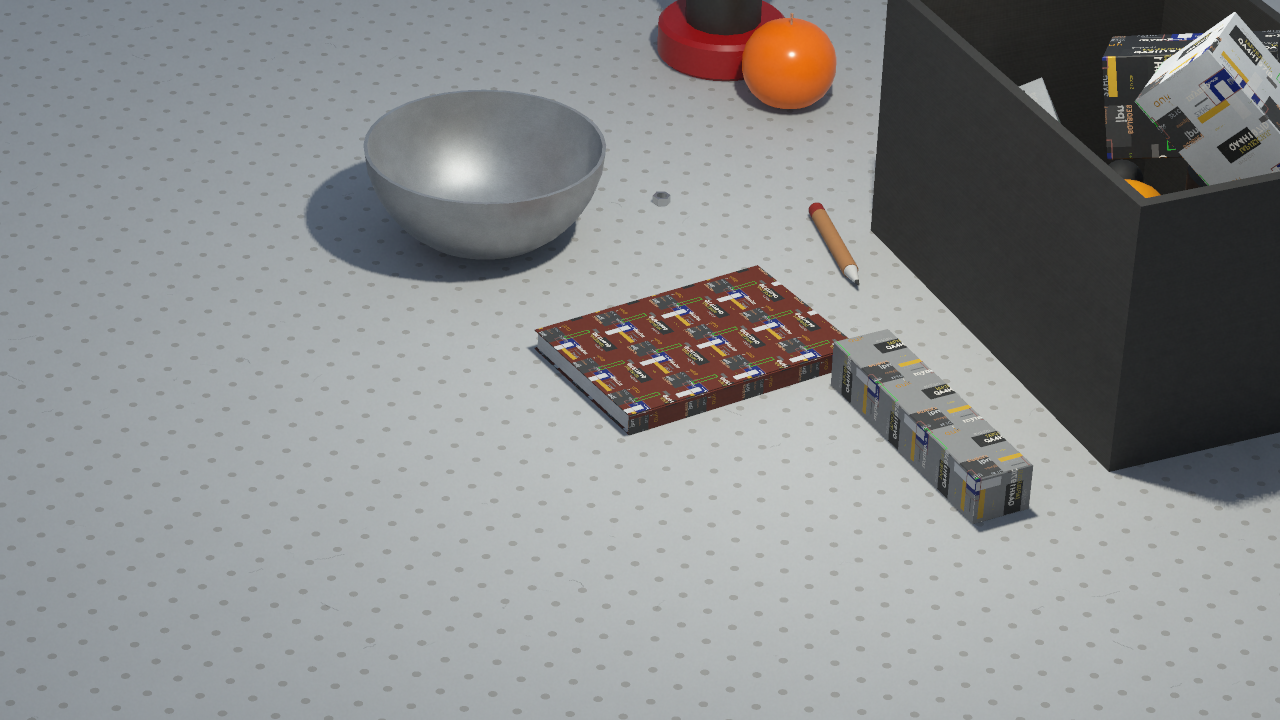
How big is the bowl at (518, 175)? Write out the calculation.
Physical size ≈ 18.2 cm
Endpoints: (368, 175), (601, 175)
Size in the image = 601 - 368 = 233 px
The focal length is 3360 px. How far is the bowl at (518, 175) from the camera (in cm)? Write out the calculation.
Depth = focal length * physical size / size in the image = 3360 * 18.2 / 233 = 262.5 cm
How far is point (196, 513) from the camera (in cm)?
235.6
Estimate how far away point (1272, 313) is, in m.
2.42
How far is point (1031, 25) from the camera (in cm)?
267.7
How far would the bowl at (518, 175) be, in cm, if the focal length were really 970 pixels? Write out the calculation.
Depth = focal length * physical size / size in the image = 970 * 18.2 / 233 = 75.8 cm
